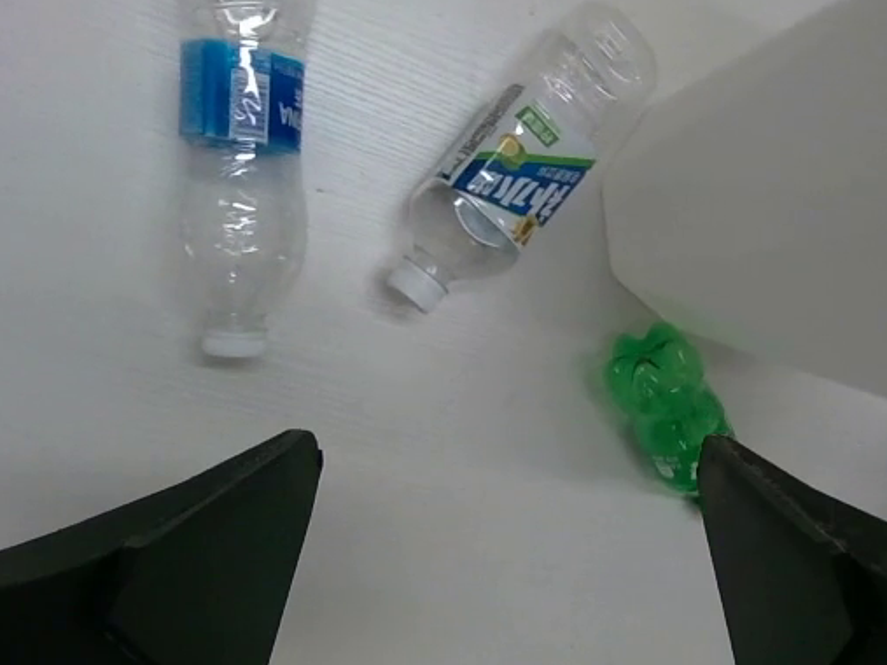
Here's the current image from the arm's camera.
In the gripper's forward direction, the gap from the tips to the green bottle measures 17.4 centimeters.
